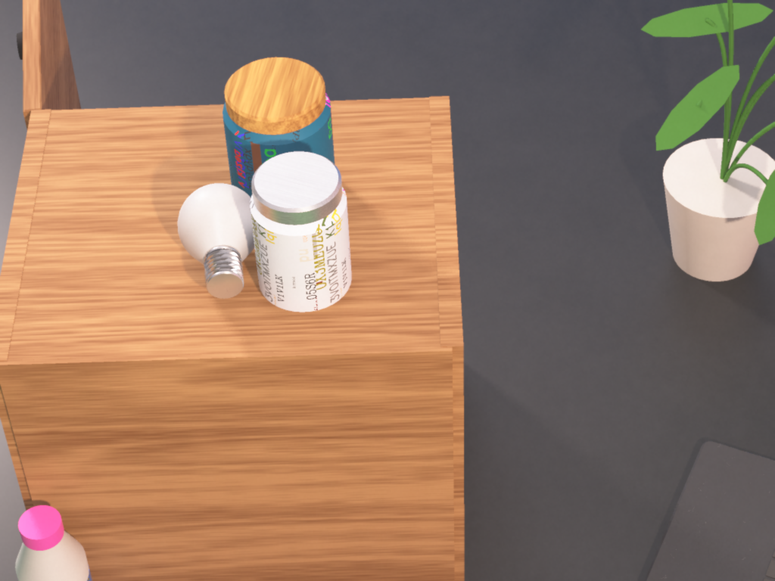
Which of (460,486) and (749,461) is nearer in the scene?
(460,486)

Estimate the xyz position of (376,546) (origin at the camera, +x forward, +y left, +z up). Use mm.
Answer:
(1368, 8, -189)

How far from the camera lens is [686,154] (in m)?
1.64

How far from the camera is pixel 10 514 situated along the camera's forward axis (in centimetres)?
149.6

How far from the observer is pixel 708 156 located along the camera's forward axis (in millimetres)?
1633

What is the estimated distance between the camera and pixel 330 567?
138.6 cm

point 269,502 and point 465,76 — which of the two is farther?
point 465,76

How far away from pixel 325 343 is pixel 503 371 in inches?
15.39

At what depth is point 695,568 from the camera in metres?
1.42

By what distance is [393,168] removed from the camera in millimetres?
1343

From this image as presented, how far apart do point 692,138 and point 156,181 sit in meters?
0.65

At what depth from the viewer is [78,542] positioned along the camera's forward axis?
1337 mm

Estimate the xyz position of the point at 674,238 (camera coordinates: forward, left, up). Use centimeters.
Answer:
(164.5, -25.5, 4.6)

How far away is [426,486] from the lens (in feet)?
4.33

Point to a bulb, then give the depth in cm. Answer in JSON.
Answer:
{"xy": [218, 235], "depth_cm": 123.5}

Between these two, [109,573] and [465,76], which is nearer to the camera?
[109,573]

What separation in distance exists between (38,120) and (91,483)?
11.11 inches

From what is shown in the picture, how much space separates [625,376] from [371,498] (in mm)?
339
